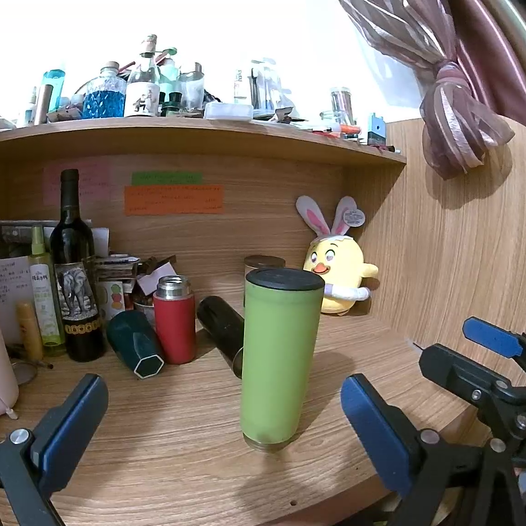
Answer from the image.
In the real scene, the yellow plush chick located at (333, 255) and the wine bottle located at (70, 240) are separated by 49.9 centimeters, point to point.
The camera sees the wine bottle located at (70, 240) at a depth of 35.3 centimeters.
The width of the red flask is 5.7 centimeters.
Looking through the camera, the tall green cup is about 20.3 centimeters away.
